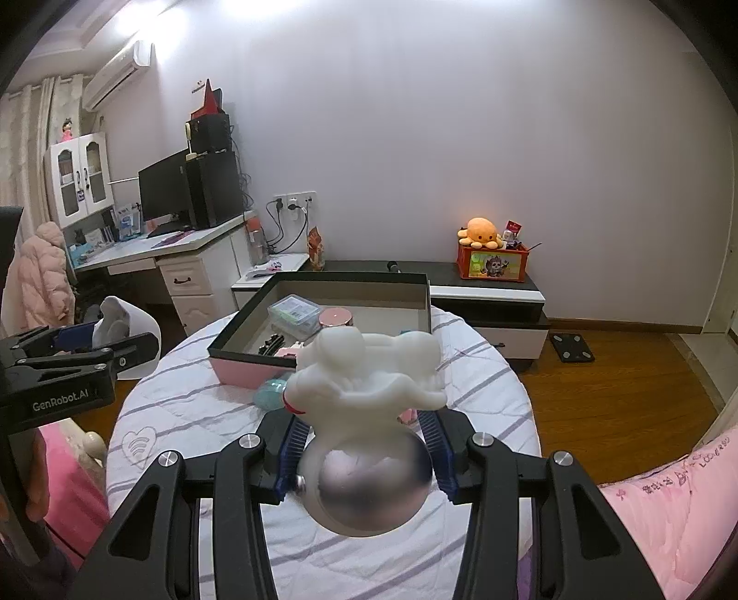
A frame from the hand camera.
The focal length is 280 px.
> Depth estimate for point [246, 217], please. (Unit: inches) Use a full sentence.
Seen from the camera, point [246, 217] lies at a depth of 53.6 in.
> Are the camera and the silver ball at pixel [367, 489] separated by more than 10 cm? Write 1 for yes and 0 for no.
0
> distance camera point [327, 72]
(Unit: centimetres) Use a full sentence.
Point [327, 72] is at a depth of 99.7 cm.
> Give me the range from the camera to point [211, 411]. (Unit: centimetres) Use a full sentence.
The distance between the lens and point [211, 411] is 30.6 cm.
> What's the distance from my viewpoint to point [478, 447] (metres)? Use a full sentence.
Along the camera's viewing axis, point [478, 447] is 0.071 m out.
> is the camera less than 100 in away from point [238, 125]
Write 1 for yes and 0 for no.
1
